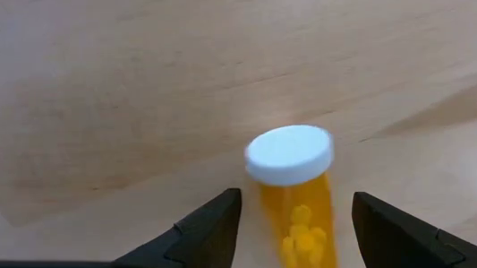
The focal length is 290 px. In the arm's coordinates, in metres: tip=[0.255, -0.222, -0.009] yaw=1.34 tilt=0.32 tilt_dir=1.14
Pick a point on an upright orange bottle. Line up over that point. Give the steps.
Upright orange bottle: pixel (297, 214)
Where the gripper would land: (300, 205)
Error right in the image ≈ -0.003 m
Error up in the image ≈ -0.002 m
Image right, in the arm's axes = (cos(yaw), sin(yaw)) = (cos(1.34), sin(1.34)) = (0.229, 0.973)
Image up, in the arm's axes = (-sin(yaw), cos(yaw)) = (-0.973, 0.229)
Move = error right × image right + error up × image up = -0.003 × (0.229, 0.973) + (-0.002) × (-0.973, 0.229) = (0.001, -0.003) m
Target = tip + move = (0.255, -0.222) + (0.001, -0.003) = (0.256, -0.225) m
Distance to move = √(0.001² + (-0.003)²) = 0.003 m
Lined up before the move (within 0.02 m)? 0.003 < 0.02, so yes
